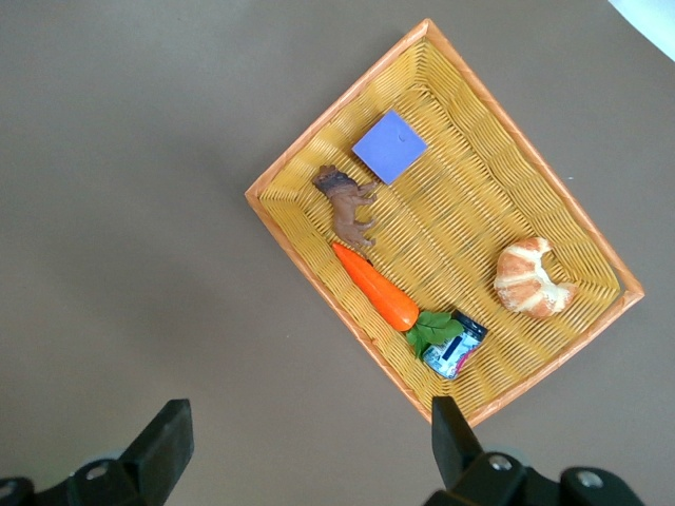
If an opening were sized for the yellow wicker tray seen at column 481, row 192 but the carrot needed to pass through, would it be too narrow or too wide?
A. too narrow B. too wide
B.

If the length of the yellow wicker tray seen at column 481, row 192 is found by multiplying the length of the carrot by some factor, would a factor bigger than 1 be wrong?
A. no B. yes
A.

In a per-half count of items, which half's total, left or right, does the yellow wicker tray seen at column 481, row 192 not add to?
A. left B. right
A.

